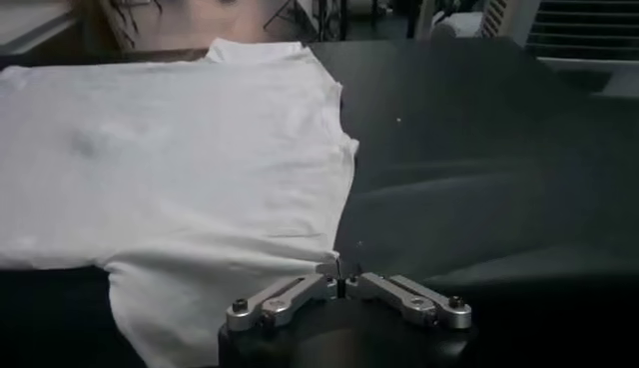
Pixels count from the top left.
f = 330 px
The camera's distance to the shirt located at <171, 161> comes out to 404 millimetres.
From the lens, pixel <201, 86> is about 549 millimetres away.
The z-distance from the camera to pixel <58, 88> is 555 millimetres.
Pixel <314, 204> lies at roughly 348 millimetres from the camera.
The camera's distance to pixel <26, 306> comes out to 280 millimetres.
Between pixel <45, 247> and pixel <288, 45>, the one more in the foreground is pixel <45, 247>.
Going straight from pixel <314, 204> to the shirt located at <171, 161> covers 192 millimetres.
